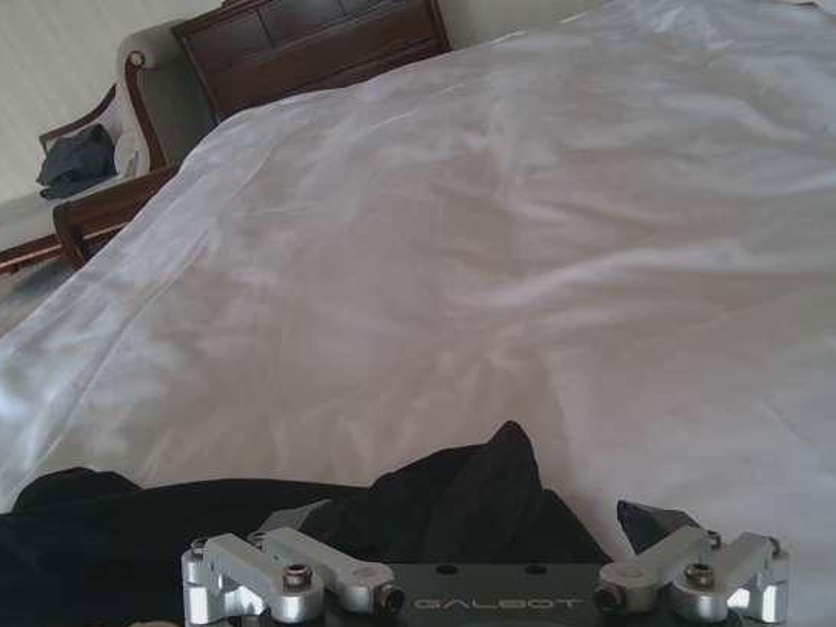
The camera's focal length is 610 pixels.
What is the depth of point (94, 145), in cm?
294.5
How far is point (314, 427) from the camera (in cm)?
40.8
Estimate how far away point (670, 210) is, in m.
0.49
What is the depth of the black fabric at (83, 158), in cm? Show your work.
True span ≈ 41.9 cm
Edges: (38, 179), (113, 145)
Apparent span = √((113 - 38)² + (179 - 145)²) = 82 px
Depth = focal length × true span / apparent span = 610 × 41.9 / 82 = 311.7 cm
